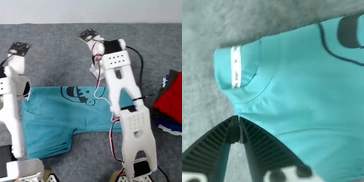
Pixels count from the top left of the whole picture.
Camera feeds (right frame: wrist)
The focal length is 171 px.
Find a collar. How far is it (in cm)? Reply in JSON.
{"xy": [241, 74], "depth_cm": 19.1}
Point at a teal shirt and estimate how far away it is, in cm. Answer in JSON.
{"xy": [309, 95], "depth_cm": 19.5}
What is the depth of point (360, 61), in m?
0.186
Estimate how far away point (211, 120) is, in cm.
22.0
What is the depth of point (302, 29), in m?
0.187
